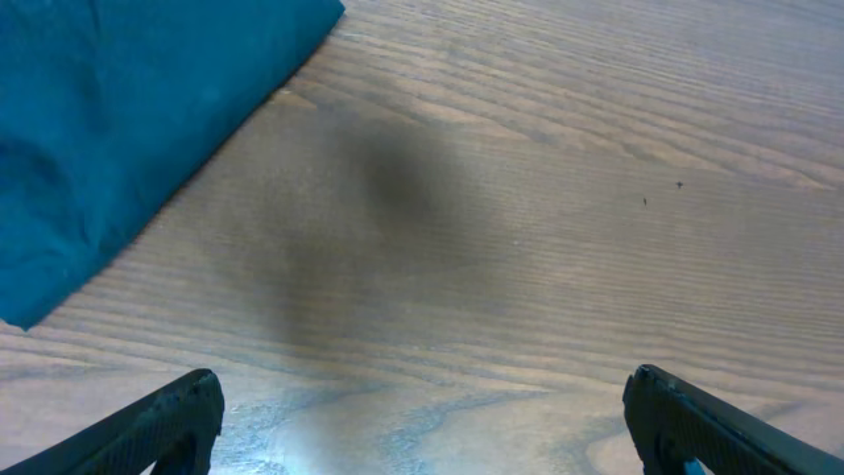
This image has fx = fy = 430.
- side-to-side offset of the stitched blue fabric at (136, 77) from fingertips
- 0.166 m to the left
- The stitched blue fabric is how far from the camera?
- around 0.245 m
